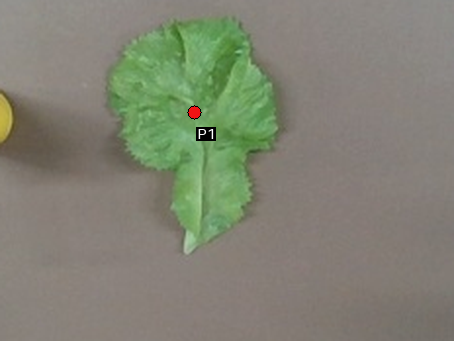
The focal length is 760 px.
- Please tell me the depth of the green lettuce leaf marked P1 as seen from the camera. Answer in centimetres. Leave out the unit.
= 54.1
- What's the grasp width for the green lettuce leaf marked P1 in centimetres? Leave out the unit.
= 11.1
